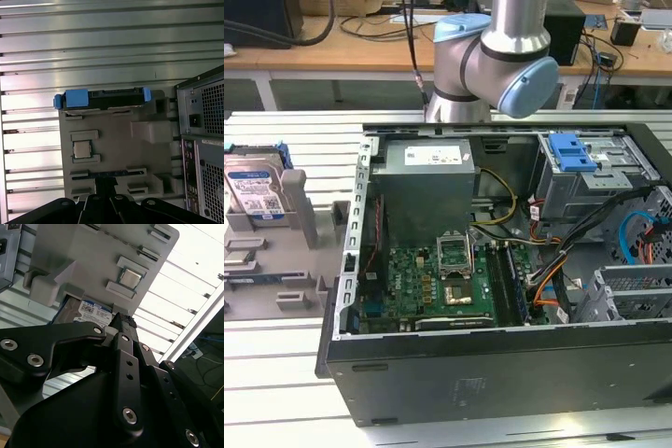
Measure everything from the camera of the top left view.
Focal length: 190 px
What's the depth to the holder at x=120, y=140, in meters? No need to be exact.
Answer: 0.37 m
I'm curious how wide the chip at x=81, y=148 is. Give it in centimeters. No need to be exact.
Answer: 3 cm
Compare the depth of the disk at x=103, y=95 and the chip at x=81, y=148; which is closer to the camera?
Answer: the disk
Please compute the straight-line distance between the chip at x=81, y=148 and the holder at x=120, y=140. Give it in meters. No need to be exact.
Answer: 0.08 m
